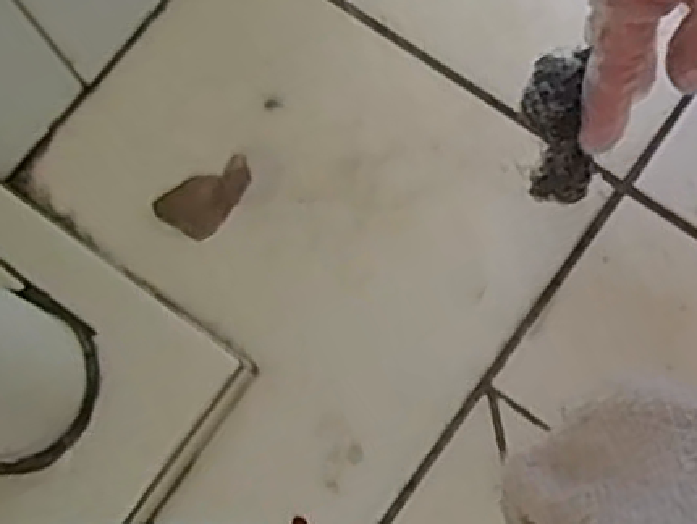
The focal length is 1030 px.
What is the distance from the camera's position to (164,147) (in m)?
0.59

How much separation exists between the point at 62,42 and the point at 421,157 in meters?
0.21

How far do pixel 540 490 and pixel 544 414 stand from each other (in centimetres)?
34.2

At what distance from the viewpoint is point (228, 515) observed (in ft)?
1.75

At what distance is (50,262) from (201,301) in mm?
83

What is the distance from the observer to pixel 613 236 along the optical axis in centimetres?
55.0

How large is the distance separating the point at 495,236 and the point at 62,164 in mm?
247

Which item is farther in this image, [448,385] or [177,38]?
[177,38]

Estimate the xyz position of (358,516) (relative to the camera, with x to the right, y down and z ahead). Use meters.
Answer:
(0.005, 0.129, 0.528)

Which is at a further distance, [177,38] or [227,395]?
[177,38]

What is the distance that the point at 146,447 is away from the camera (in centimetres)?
52.2

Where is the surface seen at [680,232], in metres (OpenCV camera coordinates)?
(0.180, -0.016, 0.548)

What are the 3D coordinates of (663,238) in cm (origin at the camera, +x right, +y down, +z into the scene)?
(17.1, -1.3, 54.8)

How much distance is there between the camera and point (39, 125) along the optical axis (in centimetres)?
68.5

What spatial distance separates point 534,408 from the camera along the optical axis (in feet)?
1.75

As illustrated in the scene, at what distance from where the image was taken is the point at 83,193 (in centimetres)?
58.7

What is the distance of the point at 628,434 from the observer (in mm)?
183

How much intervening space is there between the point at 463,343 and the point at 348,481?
0.09 m

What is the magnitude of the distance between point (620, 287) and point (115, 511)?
0.28 meters

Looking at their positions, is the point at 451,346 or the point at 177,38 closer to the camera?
the point at 451,346

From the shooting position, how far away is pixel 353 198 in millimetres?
573
